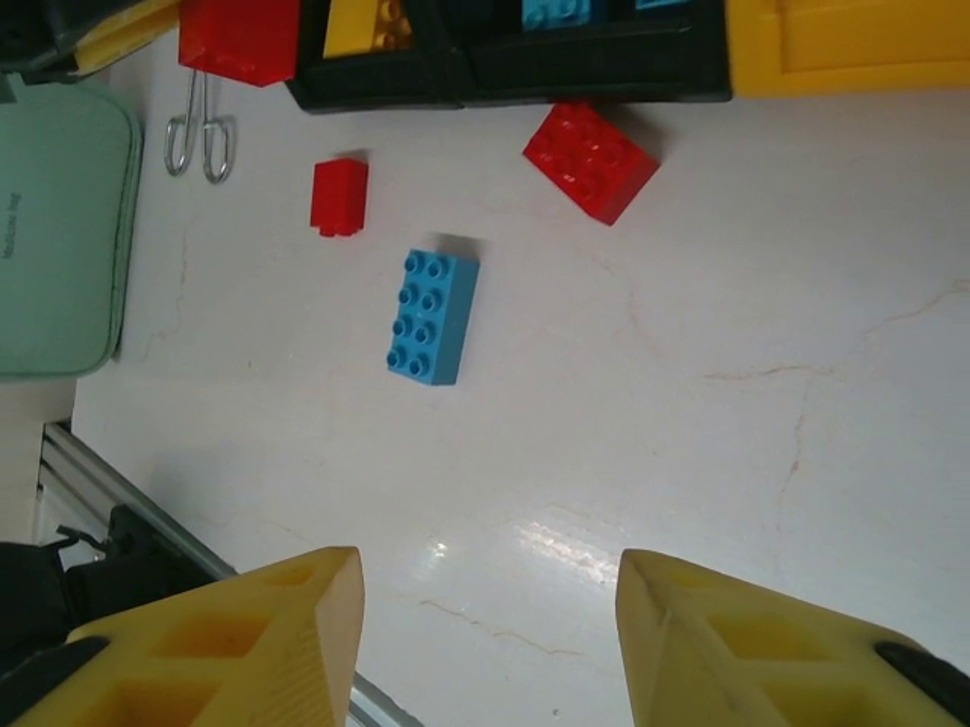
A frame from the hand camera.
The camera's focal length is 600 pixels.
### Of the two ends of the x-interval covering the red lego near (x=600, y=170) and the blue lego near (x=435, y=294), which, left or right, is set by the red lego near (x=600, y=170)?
Right.

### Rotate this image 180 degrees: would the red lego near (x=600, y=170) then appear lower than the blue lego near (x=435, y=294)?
Yes.

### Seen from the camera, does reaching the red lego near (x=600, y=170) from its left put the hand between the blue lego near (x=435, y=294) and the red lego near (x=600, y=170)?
Yes.

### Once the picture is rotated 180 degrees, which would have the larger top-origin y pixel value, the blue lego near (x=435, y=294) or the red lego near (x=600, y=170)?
The red lego.

